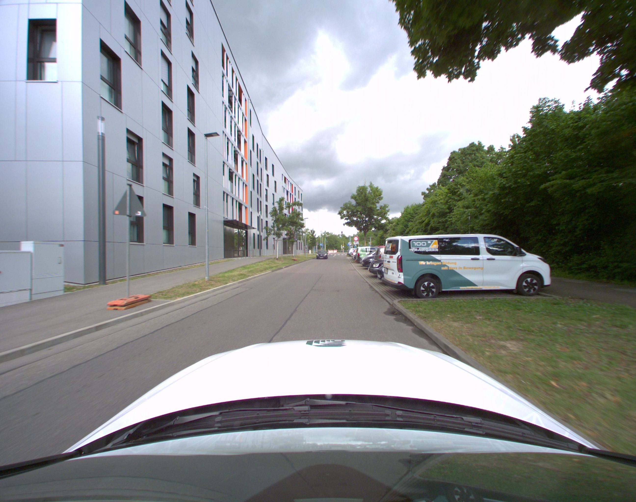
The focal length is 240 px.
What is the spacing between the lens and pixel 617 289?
24.0 feet

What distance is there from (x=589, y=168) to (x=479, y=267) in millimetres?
6350

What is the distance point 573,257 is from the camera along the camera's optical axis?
11.0 metres

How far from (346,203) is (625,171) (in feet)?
74.2

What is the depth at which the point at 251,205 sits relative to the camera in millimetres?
32919

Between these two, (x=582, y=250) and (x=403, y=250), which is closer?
(x=403, y=250)

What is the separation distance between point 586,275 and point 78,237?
20.1 meters

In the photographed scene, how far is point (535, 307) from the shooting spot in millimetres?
5666

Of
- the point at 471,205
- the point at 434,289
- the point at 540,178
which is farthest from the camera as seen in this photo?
the point at 471,205

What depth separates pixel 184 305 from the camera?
21.2 feet

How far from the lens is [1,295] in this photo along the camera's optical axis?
577cm

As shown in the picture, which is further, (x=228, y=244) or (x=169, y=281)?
(x=228, y=244)

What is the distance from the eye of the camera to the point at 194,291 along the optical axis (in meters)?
8.18

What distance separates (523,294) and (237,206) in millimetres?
25711

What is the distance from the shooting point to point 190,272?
12.3 meters

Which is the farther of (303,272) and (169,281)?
(303,272)

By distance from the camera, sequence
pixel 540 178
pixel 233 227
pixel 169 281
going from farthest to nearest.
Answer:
pixel 233 227, pixel 540 178, pixel 169 281

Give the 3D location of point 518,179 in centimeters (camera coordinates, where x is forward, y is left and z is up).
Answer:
(1094, -899, 320)

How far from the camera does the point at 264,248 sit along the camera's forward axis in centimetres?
4089

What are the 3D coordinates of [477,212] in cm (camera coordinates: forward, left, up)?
(1680, -1096, 257)

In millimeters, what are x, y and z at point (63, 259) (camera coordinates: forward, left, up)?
(7136, 7756, -300)

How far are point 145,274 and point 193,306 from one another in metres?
6.81

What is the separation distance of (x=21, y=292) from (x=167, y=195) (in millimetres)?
8382
